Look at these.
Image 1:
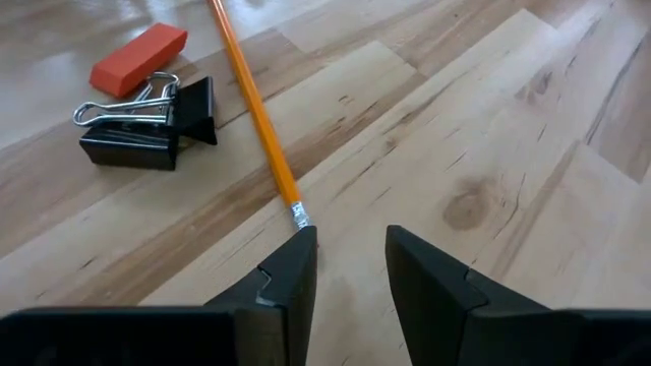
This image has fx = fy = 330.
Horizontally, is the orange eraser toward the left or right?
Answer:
Left.
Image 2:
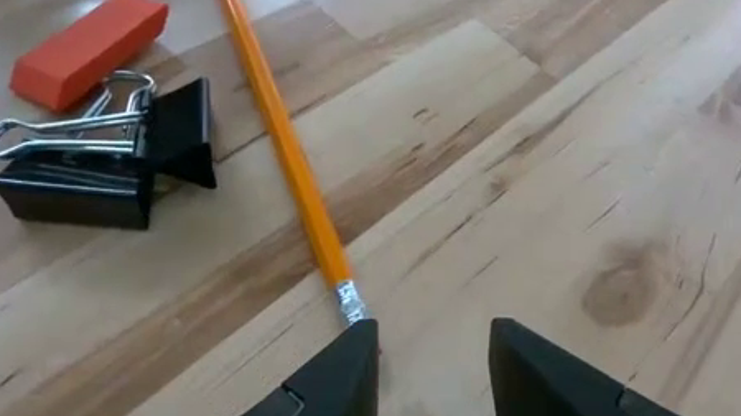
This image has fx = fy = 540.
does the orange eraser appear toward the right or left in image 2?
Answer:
Left.
